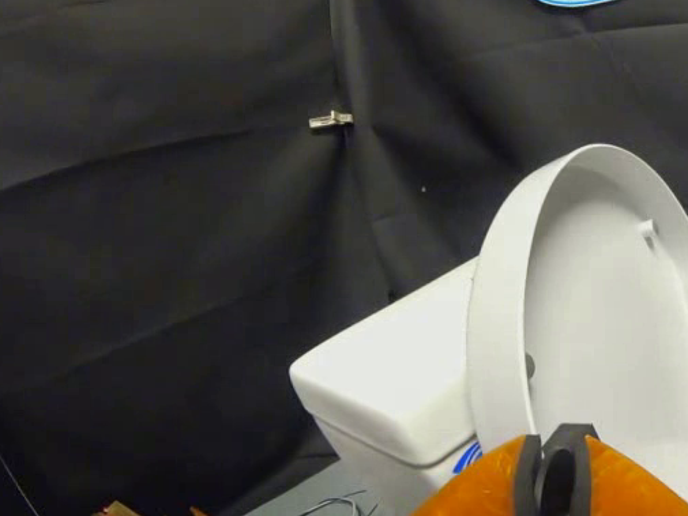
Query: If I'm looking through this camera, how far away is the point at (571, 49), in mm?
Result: 645
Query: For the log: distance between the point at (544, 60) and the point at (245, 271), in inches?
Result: 31.3
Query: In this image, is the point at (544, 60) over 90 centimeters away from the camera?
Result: No.
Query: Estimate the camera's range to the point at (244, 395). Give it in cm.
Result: 104.5
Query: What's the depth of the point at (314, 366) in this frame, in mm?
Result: 250
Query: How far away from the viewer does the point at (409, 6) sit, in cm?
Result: 88.1
